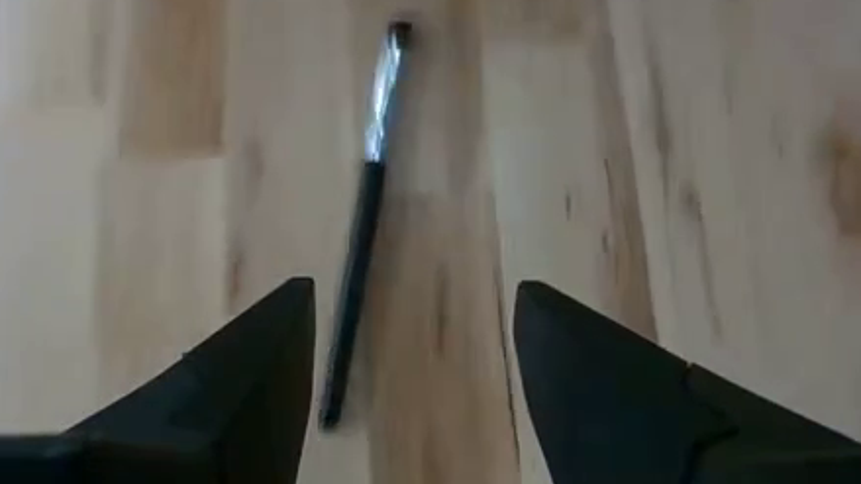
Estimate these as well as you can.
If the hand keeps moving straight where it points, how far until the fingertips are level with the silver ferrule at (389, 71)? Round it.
5 in
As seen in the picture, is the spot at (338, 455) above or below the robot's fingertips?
below
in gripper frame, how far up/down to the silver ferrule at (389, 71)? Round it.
up: 1 in
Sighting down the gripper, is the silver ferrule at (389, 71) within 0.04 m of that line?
yes
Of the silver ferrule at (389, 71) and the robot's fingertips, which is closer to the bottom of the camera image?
the robot's fingertips
